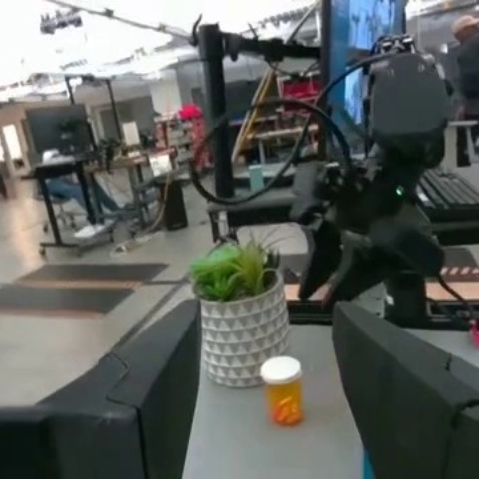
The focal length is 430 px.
<question>Horizontally in the image, which side of the white cap at (281, 367) is the gripper on?</question>
<answer>Left.</answer>
<question>Which vertical direction in the image is the white cap at (281, 367) from the potted plant at (236, 278)? Answer up or down.</question>
<answer>Down.</answer>
<question>Moving forward 70 cm, would the gripper's fingertips go farther than the white patterned pot at (245, 325)?</question>
<answer>Yep.</answer>
<question>camera frame: the location of the white cap at (281, 367) relative to the white patterned pot at (245, 325), as left/right, up/down, forward/back distances?</question>
<answer>4 cm to the right, then 4 cm down, then 5 cm back.</answer>
